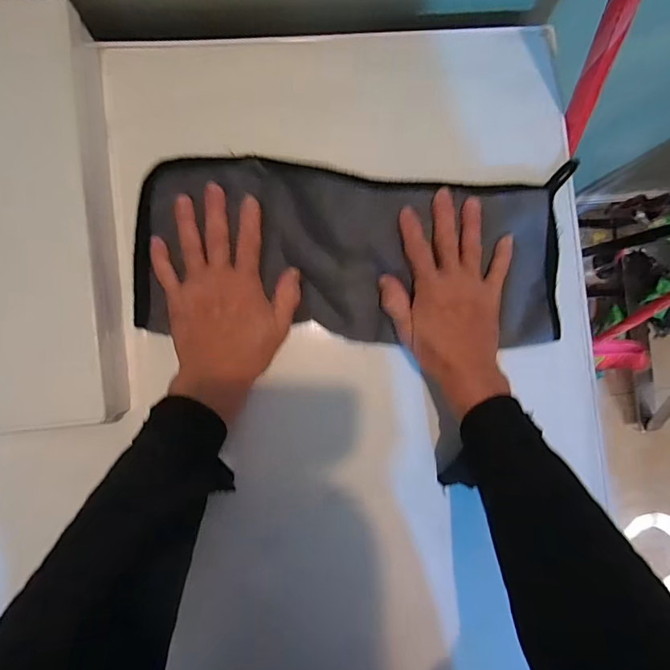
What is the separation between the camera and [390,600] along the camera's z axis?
38.5 centimetres

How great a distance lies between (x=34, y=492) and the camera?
355mm

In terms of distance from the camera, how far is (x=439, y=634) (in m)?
0.39

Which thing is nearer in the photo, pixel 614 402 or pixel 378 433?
pixel 378 433

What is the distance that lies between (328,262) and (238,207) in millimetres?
87

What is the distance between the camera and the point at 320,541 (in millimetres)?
380

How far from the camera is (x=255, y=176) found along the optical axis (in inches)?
14.66

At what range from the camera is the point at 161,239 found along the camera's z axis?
367 mm

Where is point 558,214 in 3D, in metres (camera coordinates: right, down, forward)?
(0.201, -0.108, 0.404)

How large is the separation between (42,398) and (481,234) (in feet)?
1.28

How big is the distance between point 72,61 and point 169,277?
16.4 cm

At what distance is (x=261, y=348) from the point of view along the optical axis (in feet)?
1.15

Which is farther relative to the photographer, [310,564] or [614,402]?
[614,402]

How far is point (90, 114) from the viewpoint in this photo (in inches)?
13.30

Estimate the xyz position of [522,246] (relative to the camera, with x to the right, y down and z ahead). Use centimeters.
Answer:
(16.4, -7.8, 39.4)

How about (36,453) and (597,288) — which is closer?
(36,453)

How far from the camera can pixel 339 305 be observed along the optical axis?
369 millimetres

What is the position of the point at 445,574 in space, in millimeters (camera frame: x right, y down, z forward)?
(96, 209, 391)

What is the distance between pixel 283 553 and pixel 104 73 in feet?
1.40

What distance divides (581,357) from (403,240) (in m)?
0.20

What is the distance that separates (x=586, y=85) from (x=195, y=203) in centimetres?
33.8
